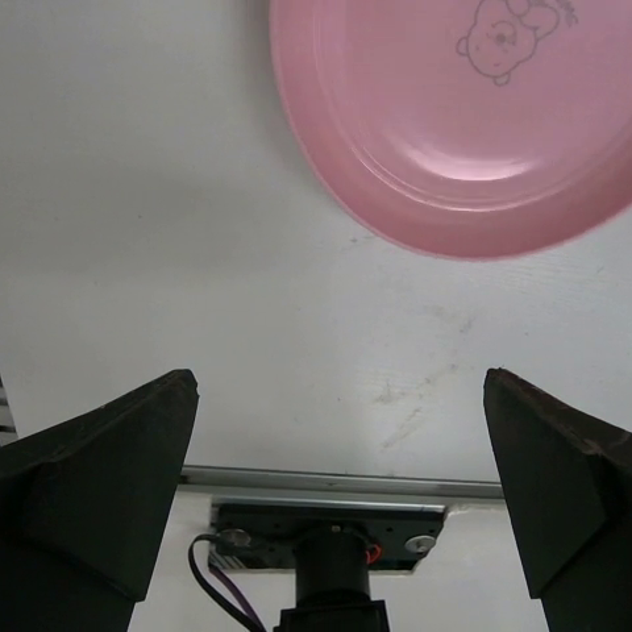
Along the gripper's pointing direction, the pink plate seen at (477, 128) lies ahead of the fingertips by 6 inches.
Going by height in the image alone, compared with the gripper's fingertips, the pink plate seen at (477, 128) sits higher.
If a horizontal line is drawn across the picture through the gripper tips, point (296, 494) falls below it.
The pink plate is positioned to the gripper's right.
